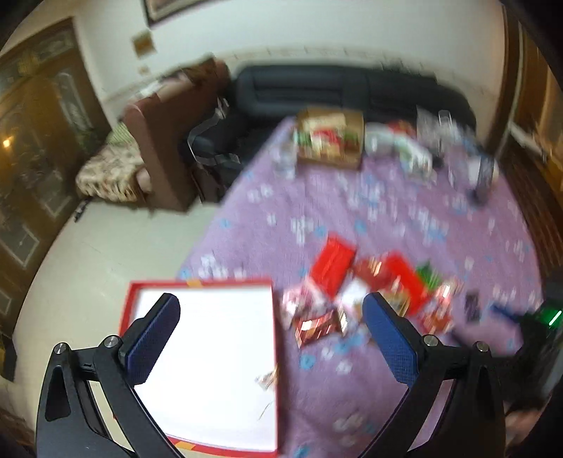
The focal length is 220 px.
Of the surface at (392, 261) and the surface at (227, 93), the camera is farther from the surface at (227, 93).
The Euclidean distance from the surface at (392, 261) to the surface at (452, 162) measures 45 centimeters.
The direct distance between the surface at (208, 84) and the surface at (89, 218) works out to 187 centimeters.
